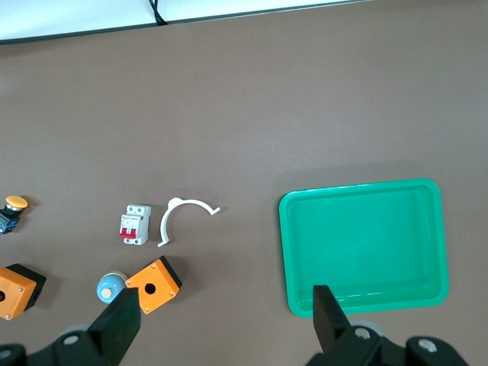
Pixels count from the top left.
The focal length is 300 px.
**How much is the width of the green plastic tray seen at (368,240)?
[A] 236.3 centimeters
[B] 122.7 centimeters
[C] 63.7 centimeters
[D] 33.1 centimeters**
[D] 33.1 centimeters

